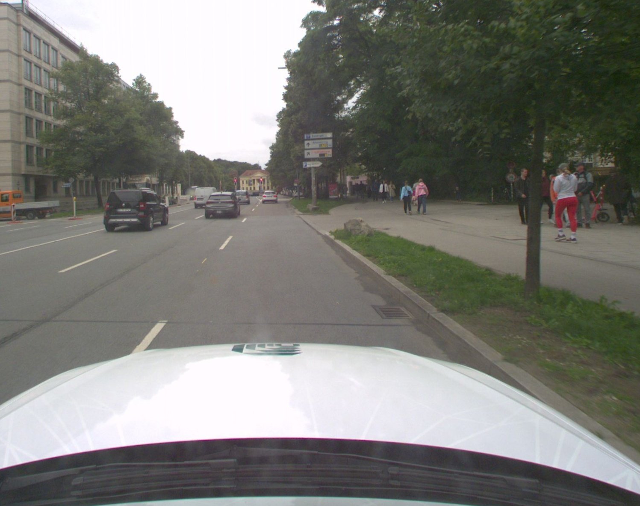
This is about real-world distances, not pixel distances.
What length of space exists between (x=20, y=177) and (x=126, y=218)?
34.4 metres

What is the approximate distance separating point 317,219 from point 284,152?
2379cm

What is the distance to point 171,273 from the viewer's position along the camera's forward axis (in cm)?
757

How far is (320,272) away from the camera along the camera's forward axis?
25.4 ft

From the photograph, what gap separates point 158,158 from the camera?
47.5 metres

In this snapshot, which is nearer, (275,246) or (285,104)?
(275,246)

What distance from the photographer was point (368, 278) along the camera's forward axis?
7.45 meters

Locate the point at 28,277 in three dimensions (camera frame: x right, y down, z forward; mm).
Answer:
(-5254, 470, 6950)

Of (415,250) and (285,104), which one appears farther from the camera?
(285,104)

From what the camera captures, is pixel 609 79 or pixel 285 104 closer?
pixel 609 79

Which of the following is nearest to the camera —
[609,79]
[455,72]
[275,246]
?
[609,79]

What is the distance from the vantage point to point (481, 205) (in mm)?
25355

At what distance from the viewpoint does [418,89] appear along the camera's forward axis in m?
5.35

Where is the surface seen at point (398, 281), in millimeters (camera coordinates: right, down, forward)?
(1097, 371, 6449)

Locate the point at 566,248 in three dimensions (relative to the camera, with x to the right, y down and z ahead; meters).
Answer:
(4.80, -0.17, 9.12)

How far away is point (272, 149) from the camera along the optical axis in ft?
168

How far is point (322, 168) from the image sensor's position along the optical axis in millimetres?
34817

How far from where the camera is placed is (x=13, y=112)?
119 ft

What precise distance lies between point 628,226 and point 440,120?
1140cm

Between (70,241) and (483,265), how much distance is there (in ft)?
38.9

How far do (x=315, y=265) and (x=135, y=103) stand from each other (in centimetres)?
4258

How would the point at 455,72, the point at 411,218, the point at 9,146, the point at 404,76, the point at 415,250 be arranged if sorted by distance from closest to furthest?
the point at 455,72, the point at 404,76, the point at 415,250, the point at 411,218, the point at 9,146

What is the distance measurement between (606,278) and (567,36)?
381 cm
